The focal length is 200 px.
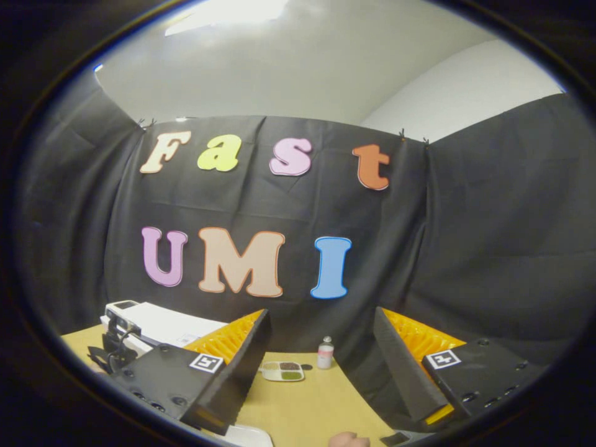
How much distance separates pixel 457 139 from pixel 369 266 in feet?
2.981

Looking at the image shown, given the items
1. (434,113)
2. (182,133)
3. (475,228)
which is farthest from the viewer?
(434,113)

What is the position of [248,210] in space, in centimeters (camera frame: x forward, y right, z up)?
(85.9, -21.9, 6.4)

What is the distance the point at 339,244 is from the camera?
85.7 centimetres

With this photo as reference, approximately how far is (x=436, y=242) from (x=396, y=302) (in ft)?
1.265

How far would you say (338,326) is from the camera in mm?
783

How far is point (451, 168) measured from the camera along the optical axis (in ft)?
2.463

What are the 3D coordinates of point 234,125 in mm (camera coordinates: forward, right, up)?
(944, -365, 611)

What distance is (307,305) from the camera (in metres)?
0.807

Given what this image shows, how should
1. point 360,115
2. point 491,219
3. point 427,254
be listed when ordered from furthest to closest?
point 360,115, point 427,254, point 491,219

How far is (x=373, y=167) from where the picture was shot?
93.4 cm

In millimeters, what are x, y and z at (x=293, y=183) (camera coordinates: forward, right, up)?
(904, -21, 210)

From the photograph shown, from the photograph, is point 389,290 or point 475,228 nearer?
point 475,228

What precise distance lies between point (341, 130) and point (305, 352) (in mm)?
1317

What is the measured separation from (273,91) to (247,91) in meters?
0.334

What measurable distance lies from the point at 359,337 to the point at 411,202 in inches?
32.70

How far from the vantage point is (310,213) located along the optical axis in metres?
0.876

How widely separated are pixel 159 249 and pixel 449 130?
1858mm

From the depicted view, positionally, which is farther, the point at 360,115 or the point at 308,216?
the point at 360,115

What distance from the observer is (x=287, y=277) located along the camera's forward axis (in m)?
0.816

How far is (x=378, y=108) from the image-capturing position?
6.669ft

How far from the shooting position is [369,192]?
918mm

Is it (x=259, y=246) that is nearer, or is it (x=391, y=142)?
(x=259, y=246)
